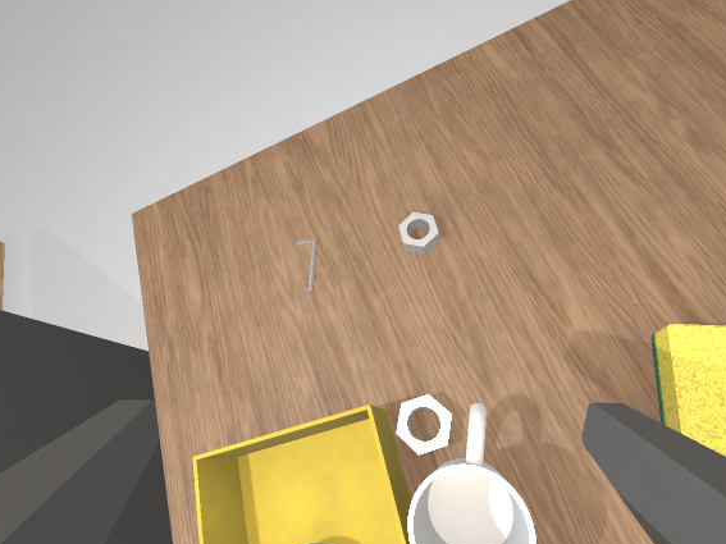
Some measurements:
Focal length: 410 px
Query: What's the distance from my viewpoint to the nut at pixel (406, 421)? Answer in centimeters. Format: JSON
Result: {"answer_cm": 30.9}
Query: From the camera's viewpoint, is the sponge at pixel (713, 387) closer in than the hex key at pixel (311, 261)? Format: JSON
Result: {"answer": true}
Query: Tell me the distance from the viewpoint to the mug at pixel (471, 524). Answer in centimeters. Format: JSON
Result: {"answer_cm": 28.8}
